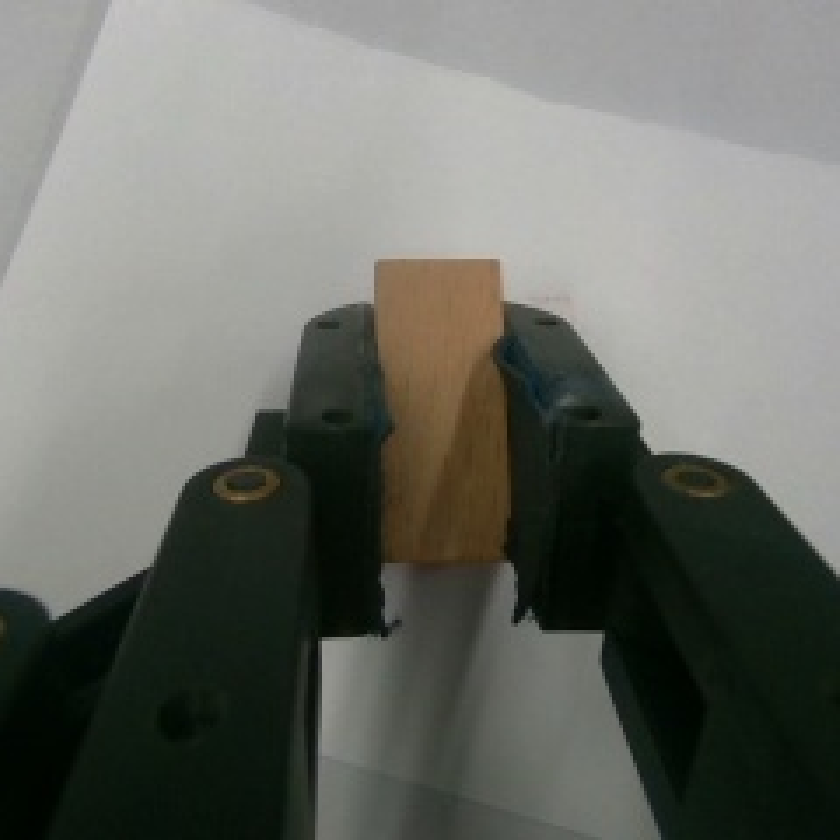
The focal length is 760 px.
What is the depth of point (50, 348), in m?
0.110
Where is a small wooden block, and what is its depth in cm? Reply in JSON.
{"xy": [442, 411], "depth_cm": 9.8}
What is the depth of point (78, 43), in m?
0.119
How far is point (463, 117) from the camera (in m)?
0.118
